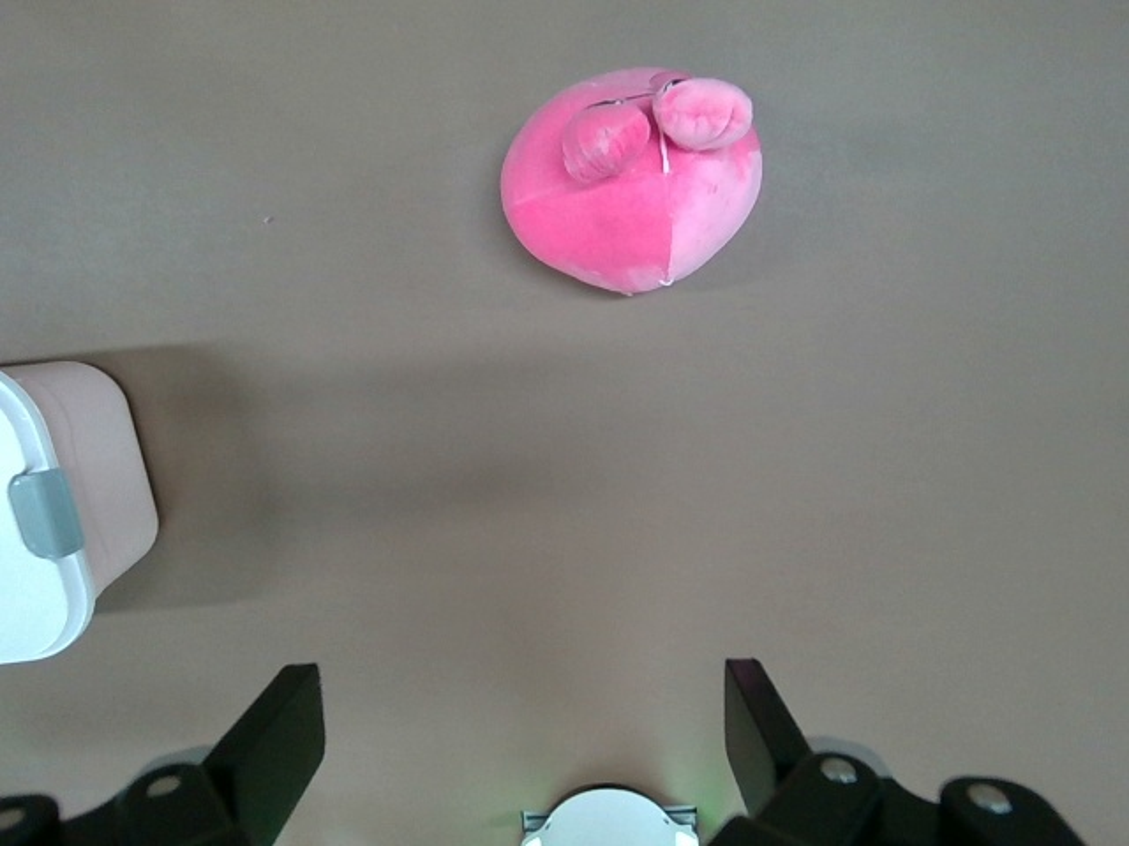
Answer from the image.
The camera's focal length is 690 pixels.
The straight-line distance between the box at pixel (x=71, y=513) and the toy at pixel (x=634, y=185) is 46.6 centimeters.
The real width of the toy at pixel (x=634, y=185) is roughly 18.3 centimeters.
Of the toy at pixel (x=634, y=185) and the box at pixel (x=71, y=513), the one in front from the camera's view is the toy.
